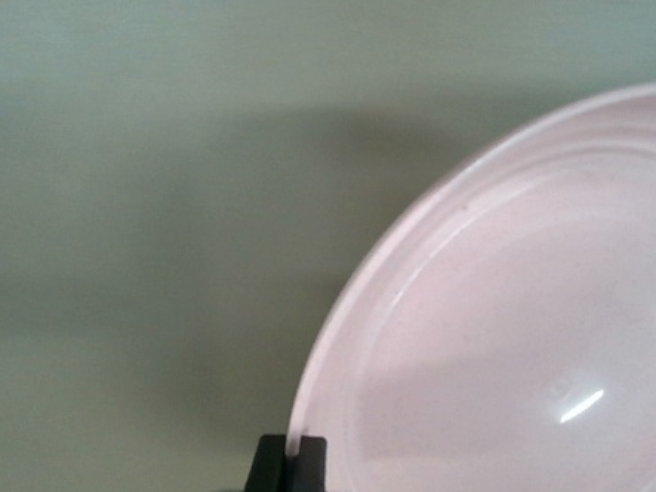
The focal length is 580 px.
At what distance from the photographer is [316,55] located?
0.917ft

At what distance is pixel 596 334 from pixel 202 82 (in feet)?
0.677

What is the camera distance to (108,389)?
0.327m

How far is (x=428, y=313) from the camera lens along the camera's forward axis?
0.178 metres

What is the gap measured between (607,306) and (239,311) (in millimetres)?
190

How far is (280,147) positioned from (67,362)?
17.2 cm

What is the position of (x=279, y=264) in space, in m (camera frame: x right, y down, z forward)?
(-0.026, 0.010, 0.308)

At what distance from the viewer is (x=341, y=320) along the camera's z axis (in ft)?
0.513

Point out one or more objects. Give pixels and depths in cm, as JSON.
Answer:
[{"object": "pink plate", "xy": [560, 356], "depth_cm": 19.5}]

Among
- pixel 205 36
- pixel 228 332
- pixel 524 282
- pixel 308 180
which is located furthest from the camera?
pixel 228 332

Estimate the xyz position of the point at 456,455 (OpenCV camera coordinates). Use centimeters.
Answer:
(4.5, 7.3, 19.7)

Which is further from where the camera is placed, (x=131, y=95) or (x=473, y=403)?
(x=131, y=95)

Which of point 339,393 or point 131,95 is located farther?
point 131,95

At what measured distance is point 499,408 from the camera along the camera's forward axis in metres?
0.196

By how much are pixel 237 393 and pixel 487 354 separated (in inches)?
7.20

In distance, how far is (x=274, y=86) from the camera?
28.3cm

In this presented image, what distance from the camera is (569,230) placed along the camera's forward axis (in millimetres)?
179

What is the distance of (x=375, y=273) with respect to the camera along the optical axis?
6.12 inches
